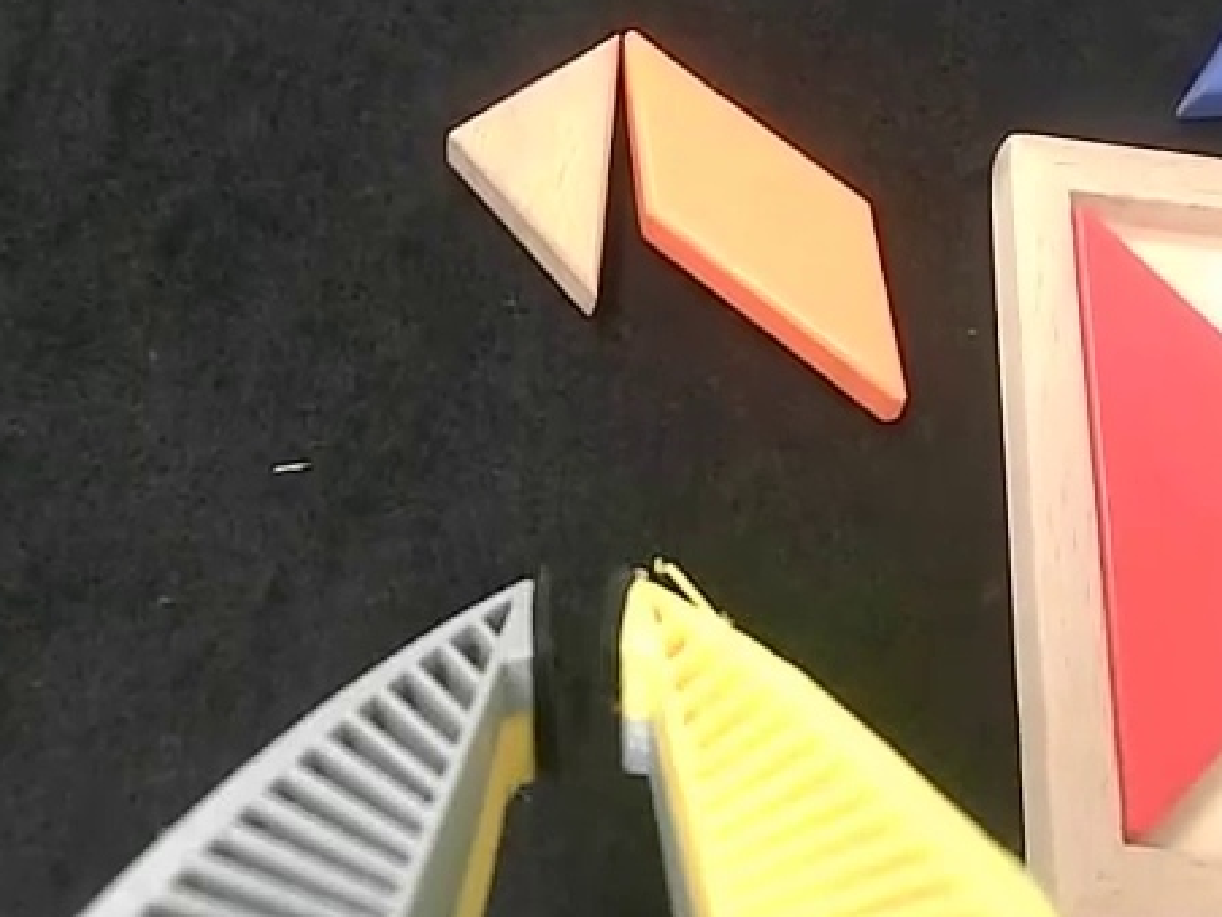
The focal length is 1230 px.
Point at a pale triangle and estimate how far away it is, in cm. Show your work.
Position in the image: (547, 169)
Edges: (448, 158), (606, 175)
Size in pixels = √((606 - 448)² + (175 - 158)²) = 159 px
True size ≈ 2.5 cm
Depth = focal length × true size / size in pixels = 1230 × 2.5 / 159 = 19.3 cm
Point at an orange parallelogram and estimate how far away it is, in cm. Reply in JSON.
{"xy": [766, 250], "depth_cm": 18.4}
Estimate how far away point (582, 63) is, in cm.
19.6
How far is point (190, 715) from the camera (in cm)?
15.9
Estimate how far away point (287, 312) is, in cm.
18.2
